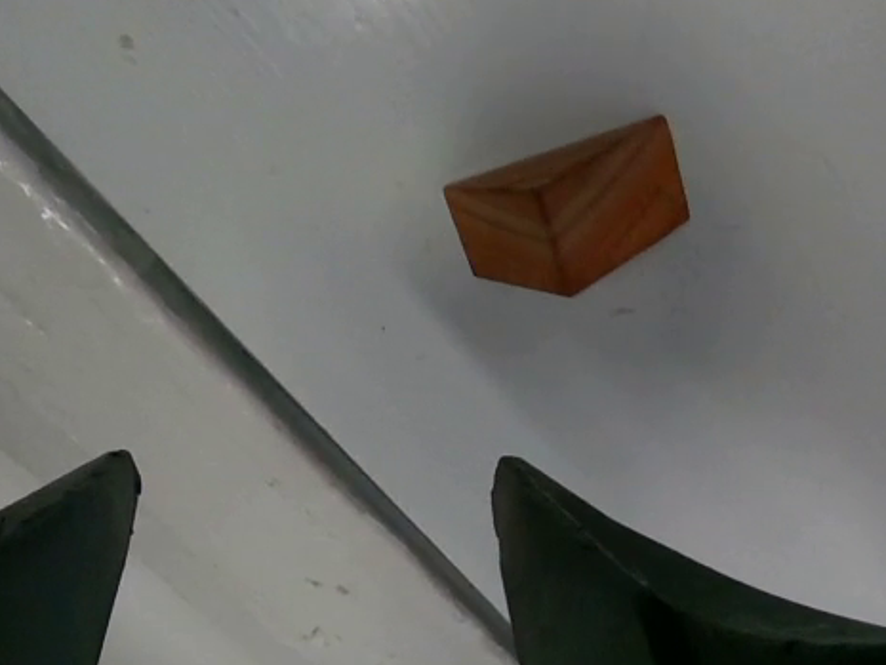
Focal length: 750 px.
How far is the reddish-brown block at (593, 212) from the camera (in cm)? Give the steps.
Real size ~ 5.7 cm
Endpoints: (468, 254), (681, 183)
Size in the image = sqrt((681 - 468)**2 + (254 - 183)**2) = 225 px
Distance from the camera = focal length * real size / size in the image = 750 * 5.7 / 225 = 19.0 cm
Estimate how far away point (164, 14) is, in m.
0.206
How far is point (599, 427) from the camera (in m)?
0.237
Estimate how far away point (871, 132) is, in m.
0.172
